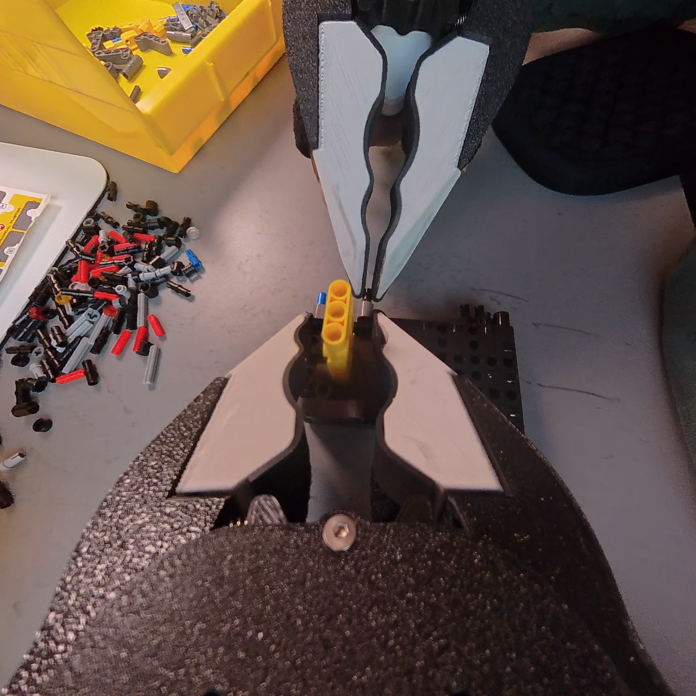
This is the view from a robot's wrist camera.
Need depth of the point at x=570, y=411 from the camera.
15.8 centimetres.
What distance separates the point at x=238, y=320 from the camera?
18.5 centimetres.
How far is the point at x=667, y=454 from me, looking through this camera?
14.9 centimetres.
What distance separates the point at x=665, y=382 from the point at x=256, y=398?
21.5 centimetres.
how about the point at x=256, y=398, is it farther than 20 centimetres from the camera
No.
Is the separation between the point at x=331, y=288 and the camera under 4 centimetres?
No.
